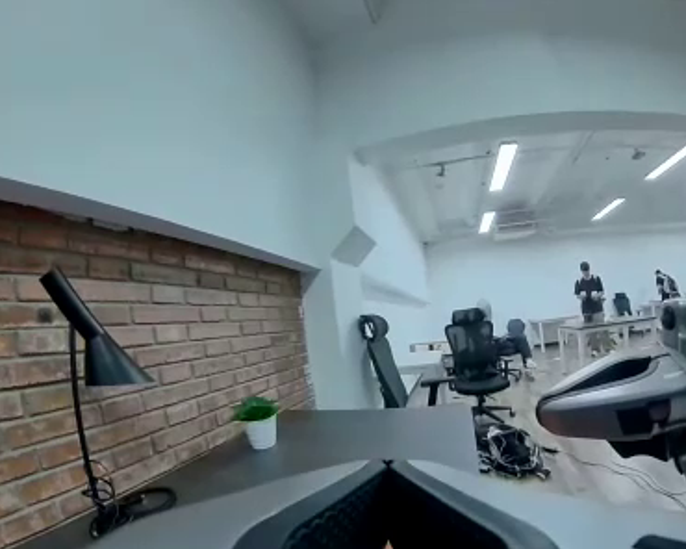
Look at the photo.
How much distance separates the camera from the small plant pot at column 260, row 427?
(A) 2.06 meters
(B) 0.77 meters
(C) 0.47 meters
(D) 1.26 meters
B
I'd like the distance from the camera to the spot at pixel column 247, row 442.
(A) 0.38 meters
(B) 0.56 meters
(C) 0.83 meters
C
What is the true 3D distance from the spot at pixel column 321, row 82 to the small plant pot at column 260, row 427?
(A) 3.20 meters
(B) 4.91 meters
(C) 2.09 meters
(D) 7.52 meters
C
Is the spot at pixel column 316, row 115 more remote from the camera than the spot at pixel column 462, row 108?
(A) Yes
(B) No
A
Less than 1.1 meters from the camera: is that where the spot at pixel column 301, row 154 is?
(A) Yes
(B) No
B
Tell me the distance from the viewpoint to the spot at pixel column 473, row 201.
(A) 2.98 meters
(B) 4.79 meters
B
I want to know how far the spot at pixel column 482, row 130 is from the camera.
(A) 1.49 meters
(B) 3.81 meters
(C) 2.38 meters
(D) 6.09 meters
A
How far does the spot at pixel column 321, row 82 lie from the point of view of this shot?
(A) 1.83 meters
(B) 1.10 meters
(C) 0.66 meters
A
